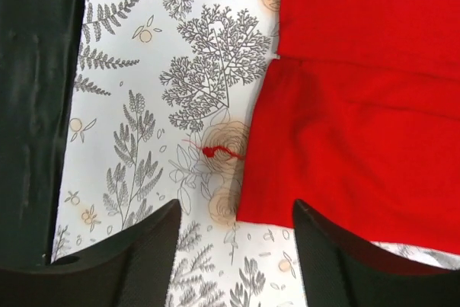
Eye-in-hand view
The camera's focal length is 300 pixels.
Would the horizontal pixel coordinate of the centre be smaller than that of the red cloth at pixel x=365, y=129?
Yes
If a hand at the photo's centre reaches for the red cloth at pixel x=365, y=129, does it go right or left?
Right
